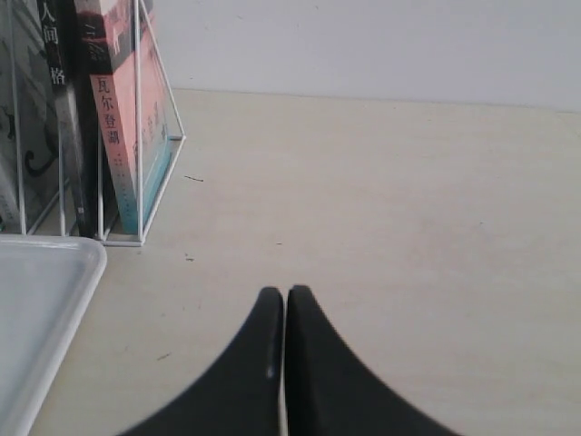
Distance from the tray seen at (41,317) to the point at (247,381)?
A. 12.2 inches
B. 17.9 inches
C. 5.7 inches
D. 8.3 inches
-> A.
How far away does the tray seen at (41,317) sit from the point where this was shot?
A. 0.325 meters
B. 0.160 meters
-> A.
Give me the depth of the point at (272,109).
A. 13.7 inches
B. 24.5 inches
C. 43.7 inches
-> B.
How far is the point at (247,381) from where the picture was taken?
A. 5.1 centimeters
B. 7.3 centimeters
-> B.
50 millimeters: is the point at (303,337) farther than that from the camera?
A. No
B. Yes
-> B.
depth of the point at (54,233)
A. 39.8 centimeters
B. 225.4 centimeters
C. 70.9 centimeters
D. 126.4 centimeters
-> A.
